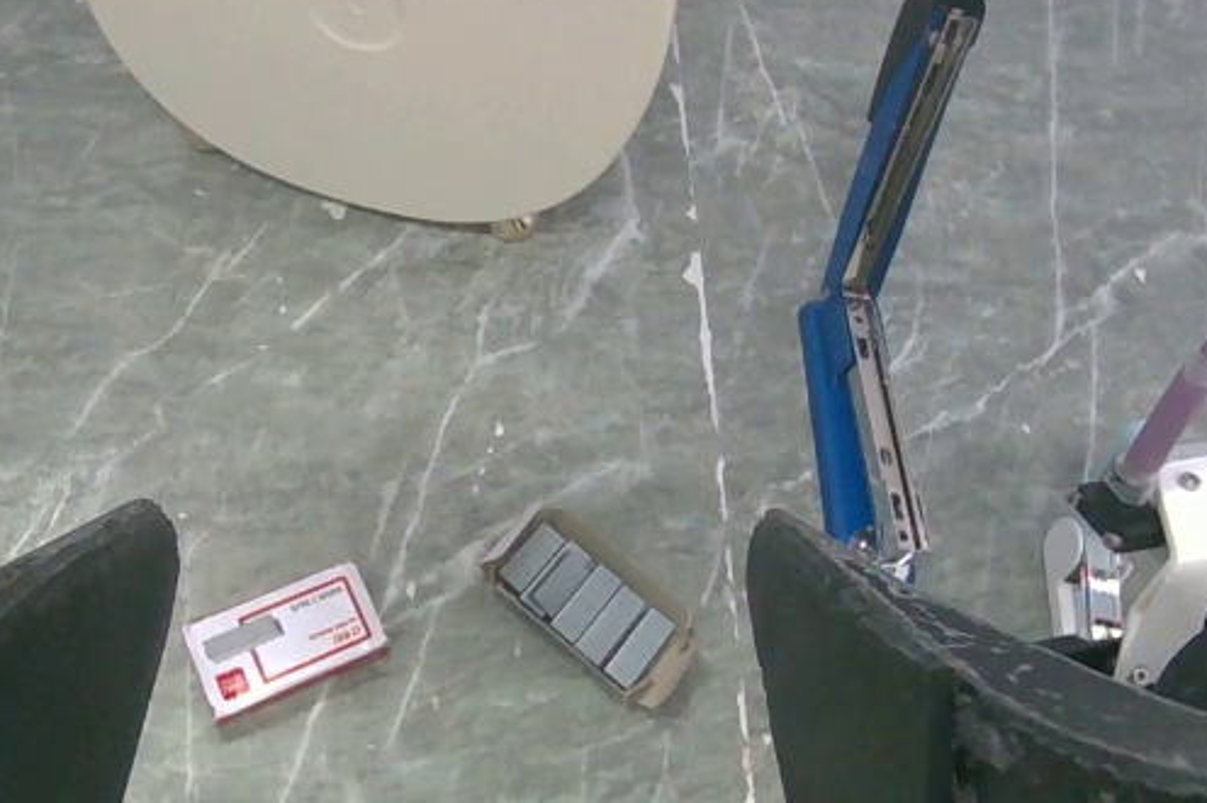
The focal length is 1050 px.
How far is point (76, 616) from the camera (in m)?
0.113
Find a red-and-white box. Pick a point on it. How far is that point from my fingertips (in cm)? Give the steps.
Where the fingertips would meet: pixel (457, 524), depth ≈ 14.9 cm
Red-and-white box: pixel (293, 636), depth ≈ 39.0 cm
Forward = object depth - fingertip depth = 39.0 - 14.9 = 24.1 cm
Right of the fingertips ≈ -7.1 cm
Down from the fingertips ≈ 7.0 cm
Distance = √(forward² + right² + down²) = √(24.1² + (-7.1)² + 7.0²) = 26.1 cm
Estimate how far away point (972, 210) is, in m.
0.576
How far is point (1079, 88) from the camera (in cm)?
64.2
